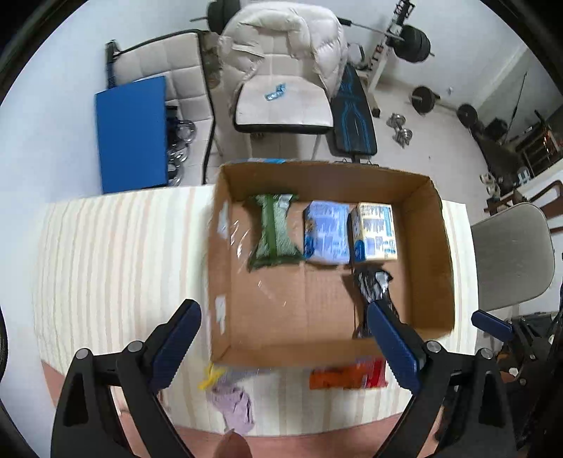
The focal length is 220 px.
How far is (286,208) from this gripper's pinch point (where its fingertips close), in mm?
181

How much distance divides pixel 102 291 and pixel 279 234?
347mm

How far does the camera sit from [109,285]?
297 millimetres

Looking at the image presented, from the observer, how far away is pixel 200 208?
1.122 feet

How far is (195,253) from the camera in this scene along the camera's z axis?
324 millimetres

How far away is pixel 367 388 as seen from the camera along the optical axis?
262 mm

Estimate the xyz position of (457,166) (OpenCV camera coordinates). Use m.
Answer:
(1.471, -0.626, 1.277)

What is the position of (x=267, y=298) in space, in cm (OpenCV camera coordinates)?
(-2.0, 8.4, 31.1)

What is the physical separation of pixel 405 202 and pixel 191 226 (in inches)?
14.47

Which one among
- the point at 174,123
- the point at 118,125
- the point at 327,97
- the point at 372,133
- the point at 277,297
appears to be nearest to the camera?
the point at 277,297

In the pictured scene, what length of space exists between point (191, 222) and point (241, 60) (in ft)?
2.760

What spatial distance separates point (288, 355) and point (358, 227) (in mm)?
204

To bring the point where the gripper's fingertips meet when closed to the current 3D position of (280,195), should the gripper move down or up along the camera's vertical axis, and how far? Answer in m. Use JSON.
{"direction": "up", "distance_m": 0.098}

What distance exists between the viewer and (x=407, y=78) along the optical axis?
130.8cm

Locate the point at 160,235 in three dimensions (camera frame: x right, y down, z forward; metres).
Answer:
(-0.204, -0.009, 0.326)

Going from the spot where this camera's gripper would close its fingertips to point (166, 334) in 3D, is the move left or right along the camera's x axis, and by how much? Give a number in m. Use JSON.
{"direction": "left", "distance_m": 0.048}

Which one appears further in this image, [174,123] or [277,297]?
[174,123]

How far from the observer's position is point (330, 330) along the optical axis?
0.301 meters

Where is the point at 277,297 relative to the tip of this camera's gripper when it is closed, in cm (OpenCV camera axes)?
(-0.5, 4.8, 18.2)

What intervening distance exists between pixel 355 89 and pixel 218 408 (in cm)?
163.9

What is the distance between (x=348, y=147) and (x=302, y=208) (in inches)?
37.42

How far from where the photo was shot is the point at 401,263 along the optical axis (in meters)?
0.335

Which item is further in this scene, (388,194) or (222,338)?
(388,194)

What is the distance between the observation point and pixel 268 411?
267 mm

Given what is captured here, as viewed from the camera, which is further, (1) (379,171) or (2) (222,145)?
(2) (222,145)

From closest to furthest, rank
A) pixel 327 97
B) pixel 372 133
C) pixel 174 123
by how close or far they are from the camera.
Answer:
pixel 174 123
pixel 327 97
pixel 372 133

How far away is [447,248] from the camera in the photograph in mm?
237
